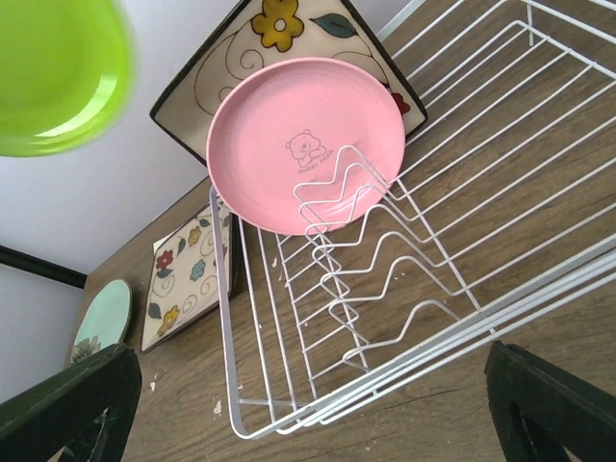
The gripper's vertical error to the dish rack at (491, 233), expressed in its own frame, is 7.3cm down.
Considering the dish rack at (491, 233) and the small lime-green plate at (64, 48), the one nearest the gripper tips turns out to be the small lime-green plate.
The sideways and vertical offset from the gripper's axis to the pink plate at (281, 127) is 3.0cm to the left and 0.7cm up.
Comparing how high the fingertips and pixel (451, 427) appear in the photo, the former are higher.
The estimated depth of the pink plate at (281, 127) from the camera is 37.2cm.
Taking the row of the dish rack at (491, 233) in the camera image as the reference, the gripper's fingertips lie below it.
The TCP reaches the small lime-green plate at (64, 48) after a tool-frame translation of 15.5cm to the left, 7.7cm up and 18.6cm forward.
